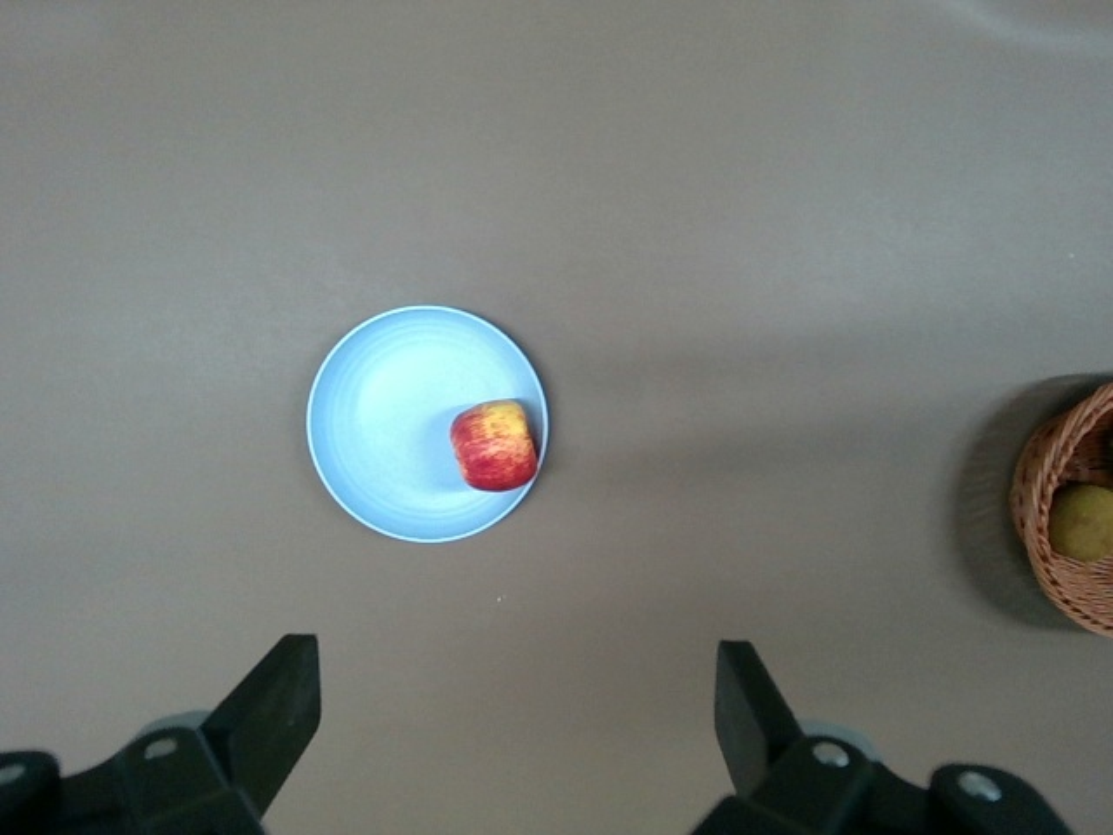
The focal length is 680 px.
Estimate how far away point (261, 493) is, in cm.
58.3
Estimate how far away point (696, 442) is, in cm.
60.3
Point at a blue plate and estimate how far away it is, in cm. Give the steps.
Pixel: (392, 387)
Edges: (343, 507), (511, 340)
Size in the image = sqrt((511 - 343)**2 + (507 - 340)**2) = 237 px
True size ~ 19.8 cm
Distance from the camera = focal length * true size / size in the image = 680 * 19.8 / 237 = 56.8 cm
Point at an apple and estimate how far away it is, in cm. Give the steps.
Pixel: (493, 444)
Edges: (481, 405), (506, 490)
Size in the image = sqrt((506 - 481)**2 + (490 - 405)**2) = 89 px
True size ~ 6.9 cm
Distance from the camera = focal length * true size / size in the image = 680 * 6.9 / 89 = 52.7 cm
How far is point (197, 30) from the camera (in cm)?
53.3
